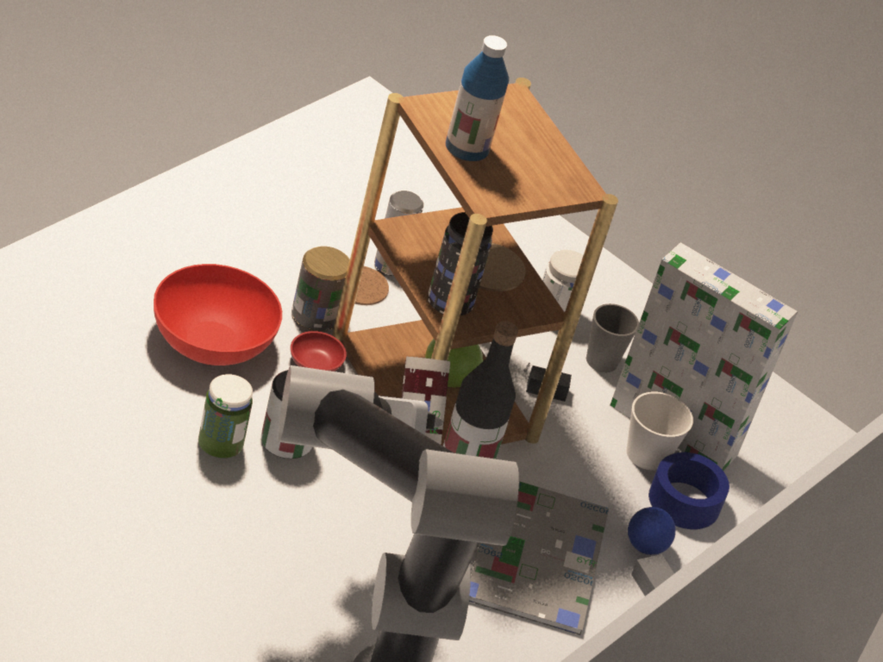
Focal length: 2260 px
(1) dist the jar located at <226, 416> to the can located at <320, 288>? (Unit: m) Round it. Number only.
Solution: 0.3
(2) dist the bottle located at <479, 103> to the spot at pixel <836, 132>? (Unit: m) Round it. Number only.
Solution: 2.5
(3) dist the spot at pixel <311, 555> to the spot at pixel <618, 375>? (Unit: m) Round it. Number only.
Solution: 0.6
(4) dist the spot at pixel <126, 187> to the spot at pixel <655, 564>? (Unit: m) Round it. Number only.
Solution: 1.8
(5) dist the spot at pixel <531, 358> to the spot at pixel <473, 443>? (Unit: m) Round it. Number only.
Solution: 0.4
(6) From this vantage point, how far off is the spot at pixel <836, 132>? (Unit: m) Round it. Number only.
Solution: 5.2
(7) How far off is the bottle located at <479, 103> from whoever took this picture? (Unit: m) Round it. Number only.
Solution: 2.9
